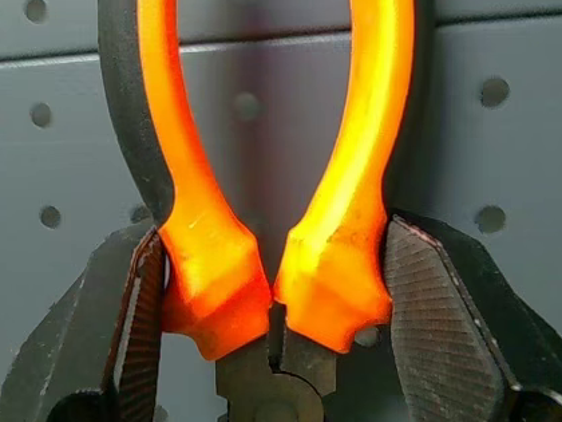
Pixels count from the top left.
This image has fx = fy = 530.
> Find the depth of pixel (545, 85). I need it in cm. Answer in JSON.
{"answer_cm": 12.7}
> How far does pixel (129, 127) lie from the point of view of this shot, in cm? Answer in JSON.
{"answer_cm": 8.0}
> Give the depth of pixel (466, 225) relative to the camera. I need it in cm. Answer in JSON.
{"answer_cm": 13.3}
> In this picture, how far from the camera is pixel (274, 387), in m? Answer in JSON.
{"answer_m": 0.097}
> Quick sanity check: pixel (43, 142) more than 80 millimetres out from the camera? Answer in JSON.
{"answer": true}
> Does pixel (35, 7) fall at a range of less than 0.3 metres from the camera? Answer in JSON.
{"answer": true}
